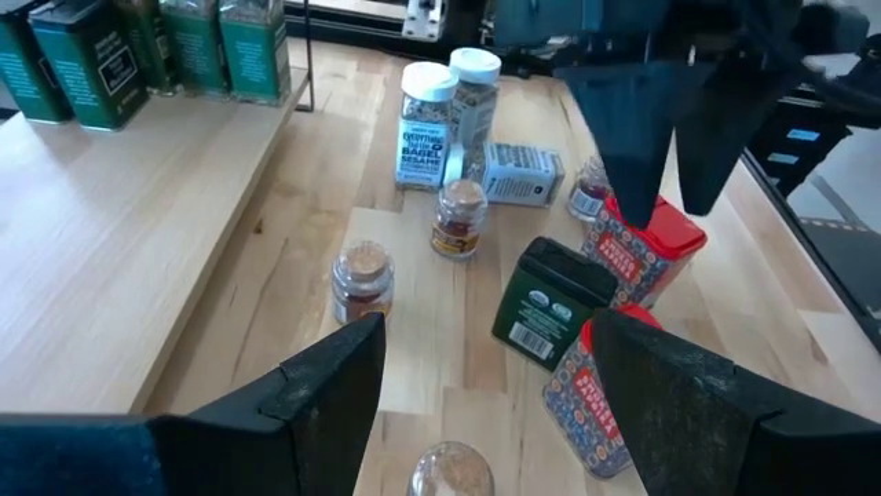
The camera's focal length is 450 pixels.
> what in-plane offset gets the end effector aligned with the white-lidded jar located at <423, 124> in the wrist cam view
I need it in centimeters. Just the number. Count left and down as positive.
(2.8, -2.9)
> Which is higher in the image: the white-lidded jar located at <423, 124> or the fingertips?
the white-lidded jar located at <423, 124>
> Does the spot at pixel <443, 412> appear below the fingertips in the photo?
yes
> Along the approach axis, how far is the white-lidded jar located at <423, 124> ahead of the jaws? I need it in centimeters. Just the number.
28.8
